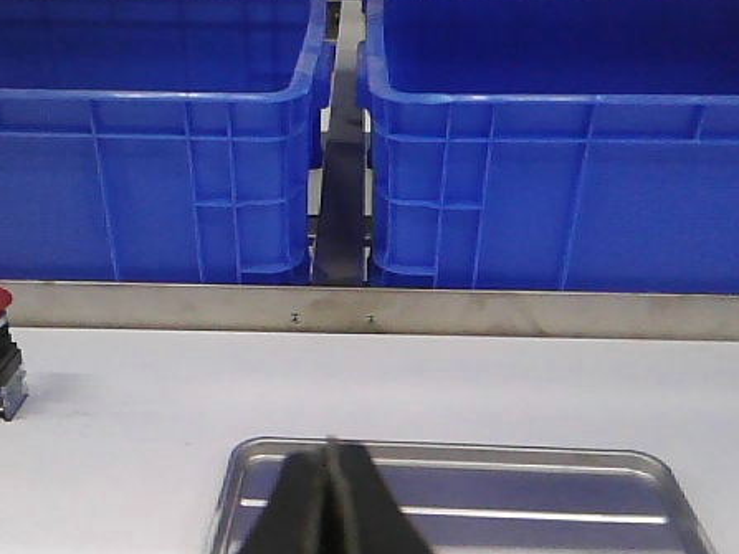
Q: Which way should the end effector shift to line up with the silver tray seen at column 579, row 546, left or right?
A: right
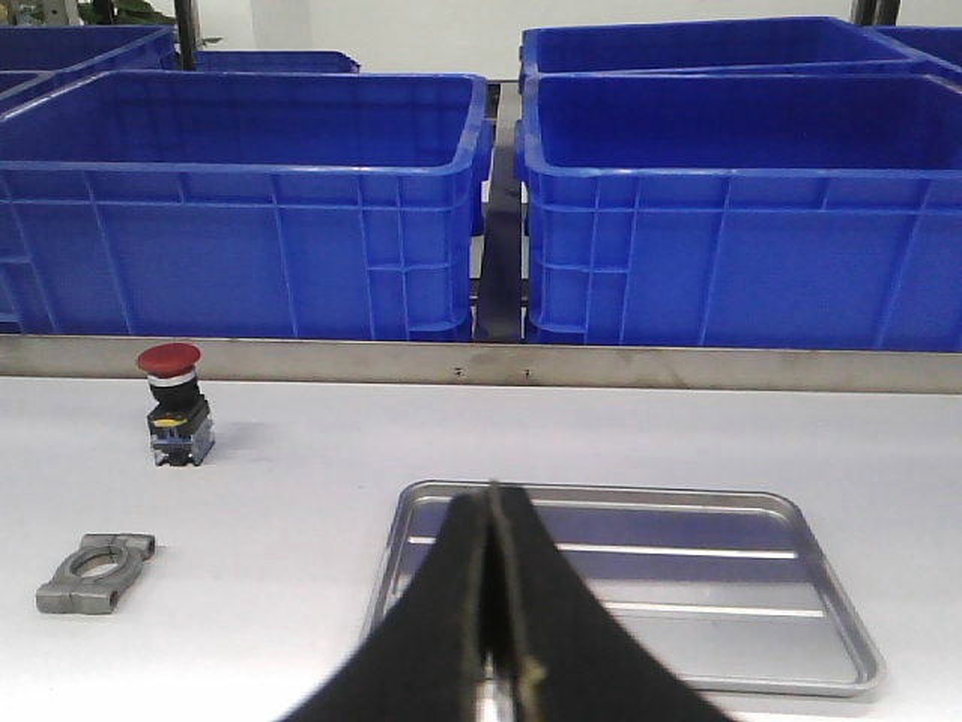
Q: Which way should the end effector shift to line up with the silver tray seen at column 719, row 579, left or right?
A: right
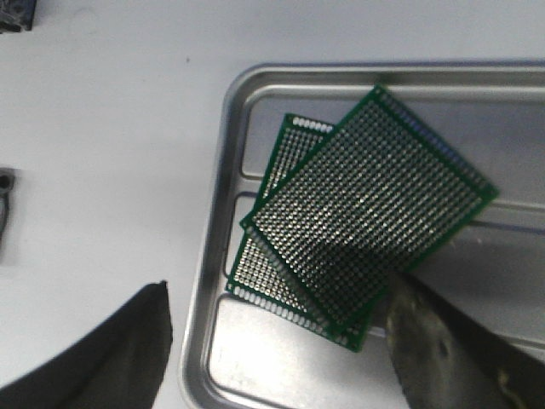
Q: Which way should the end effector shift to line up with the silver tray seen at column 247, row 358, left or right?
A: left
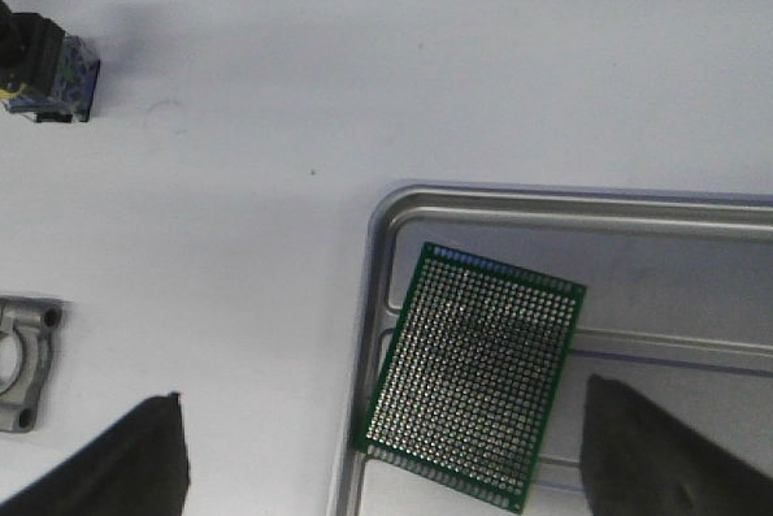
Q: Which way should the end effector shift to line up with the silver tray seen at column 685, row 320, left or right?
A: right
